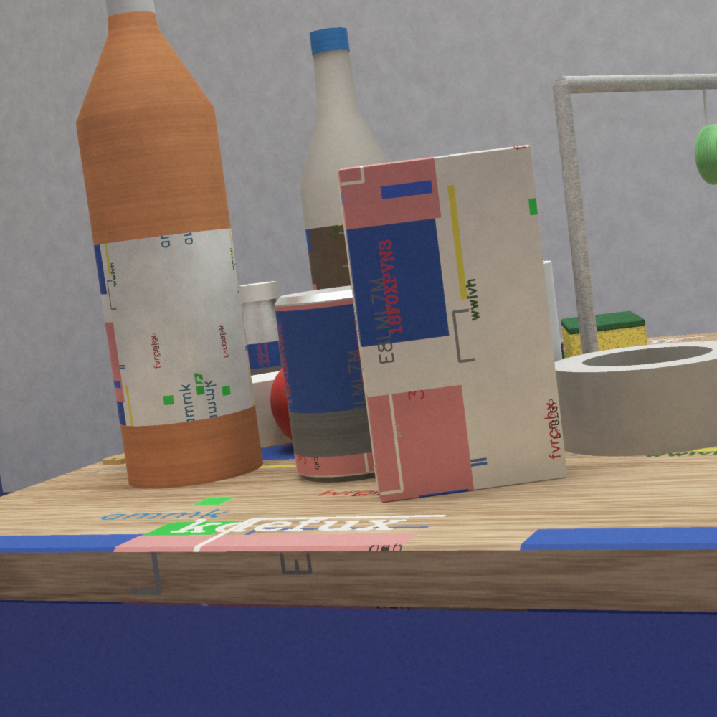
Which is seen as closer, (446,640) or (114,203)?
(114,203)

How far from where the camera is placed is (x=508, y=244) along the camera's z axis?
2.135ft

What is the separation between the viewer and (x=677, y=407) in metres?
0.692

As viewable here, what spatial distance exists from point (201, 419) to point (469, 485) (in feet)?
0.648

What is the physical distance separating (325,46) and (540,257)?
1.285ft

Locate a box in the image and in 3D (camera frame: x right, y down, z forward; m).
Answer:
[452, 323], at (0.049, -0.018, 0.653)

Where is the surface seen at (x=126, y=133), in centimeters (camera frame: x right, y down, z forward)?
(-14.0, -13.6, 76.1)

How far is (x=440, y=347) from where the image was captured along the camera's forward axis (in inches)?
25.74

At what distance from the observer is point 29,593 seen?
0.664 metres

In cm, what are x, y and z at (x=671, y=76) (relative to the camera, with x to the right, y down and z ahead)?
(23.9, -21.5, 96.2)

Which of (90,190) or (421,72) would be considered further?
(421,72)

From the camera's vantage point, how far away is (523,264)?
0.652 meters

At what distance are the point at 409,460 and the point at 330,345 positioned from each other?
9.6 cm

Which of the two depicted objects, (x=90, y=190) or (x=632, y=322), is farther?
(x=632, y=322)

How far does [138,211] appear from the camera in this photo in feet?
2.512

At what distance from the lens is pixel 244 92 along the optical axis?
4.953 meters

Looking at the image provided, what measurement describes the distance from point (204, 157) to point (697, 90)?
3.455 metres

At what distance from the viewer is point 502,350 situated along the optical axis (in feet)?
2.151
